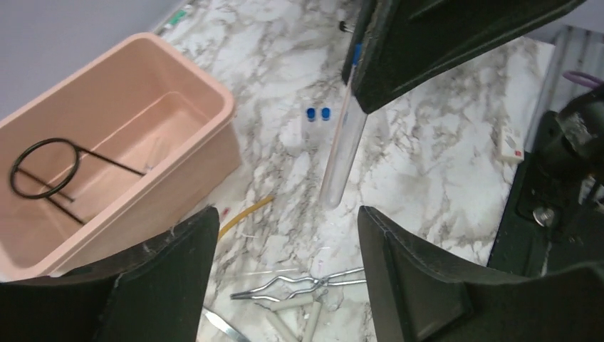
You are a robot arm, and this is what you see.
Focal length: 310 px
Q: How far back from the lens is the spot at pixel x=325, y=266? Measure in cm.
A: 41.7 cm from the camera.
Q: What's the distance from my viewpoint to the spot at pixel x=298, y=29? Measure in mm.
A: Maybe 624 mm.
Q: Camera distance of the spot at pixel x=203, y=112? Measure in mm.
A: 485 mm, roughly.
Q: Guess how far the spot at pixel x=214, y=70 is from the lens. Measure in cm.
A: Somewhere near 58.9 cm.
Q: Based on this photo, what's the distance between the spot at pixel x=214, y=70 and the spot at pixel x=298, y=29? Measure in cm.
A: Around 18.8 cm.
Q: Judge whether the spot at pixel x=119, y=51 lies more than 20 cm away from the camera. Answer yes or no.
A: yes
